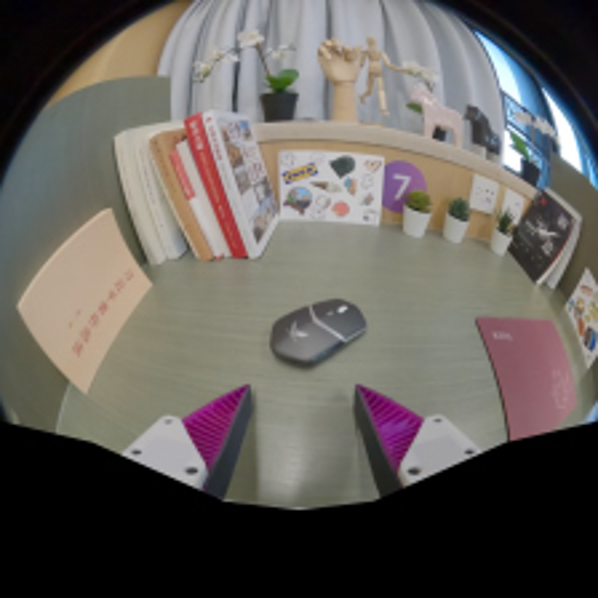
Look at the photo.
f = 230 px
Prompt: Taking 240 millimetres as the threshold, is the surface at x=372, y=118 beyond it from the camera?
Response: Yes

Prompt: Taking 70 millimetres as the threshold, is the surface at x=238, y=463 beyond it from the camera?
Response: Yes

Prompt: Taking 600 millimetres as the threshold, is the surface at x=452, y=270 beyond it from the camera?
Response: No

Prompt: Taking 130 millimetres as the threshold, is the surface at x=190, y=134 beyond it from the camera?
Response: Yes

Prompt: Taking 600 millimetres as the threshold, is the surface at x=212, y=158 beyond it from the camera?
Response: No

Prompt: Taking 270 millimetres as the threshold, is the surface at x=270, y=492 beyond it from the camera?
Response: No

